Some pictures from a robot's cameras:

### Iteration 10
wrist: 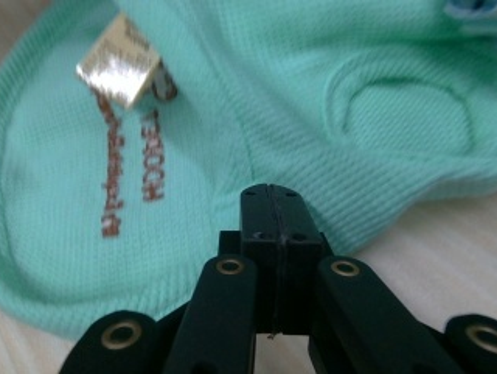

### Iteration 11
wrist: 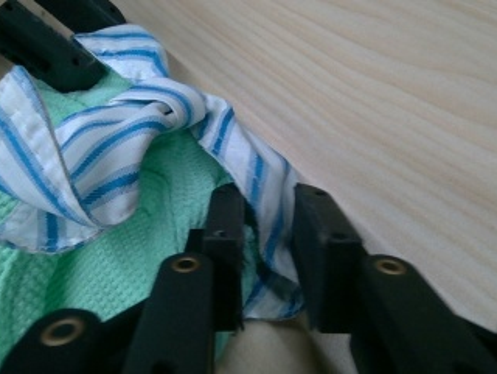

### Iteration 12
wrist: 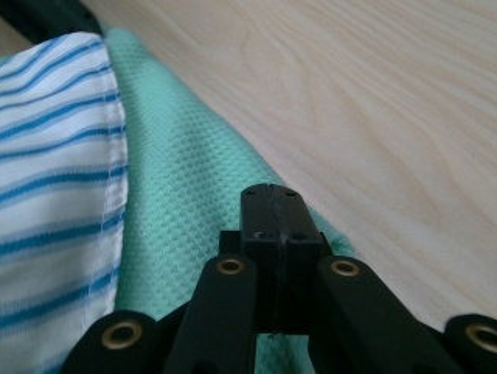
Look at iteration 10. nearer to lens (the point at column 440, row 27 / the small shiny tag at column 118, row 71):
The point at column 440, row 27
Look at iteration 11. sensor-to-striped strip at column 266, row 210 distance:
89 mm
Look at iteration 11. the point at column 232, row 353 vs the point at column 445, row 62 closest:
The point at column 232, row 353
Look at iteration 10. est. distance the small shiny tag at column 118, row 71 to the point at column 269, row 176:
81 mm
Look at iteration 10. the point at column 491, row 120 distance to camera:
108 mm
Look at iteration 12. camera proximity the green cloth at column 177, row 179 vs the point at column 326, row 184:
The green cloth at column 177, row 179
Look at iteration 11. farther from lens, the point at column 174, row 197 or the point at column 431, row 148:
The point at column 431, row 148
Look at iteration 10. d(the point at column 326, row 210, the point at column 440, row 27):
75 mm
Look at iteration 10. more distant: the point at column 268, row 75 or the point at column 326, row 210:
The point at column 268, row 75
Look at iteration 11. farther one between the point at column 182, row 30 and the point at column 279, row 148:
The point at column 182, row 30
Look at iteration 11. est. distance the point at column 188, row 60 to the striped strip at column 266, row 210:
103 mm
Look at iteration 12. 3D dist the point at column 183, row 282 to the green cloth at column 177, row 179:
28 mm
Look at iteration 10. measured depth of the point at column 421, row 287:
115 mm
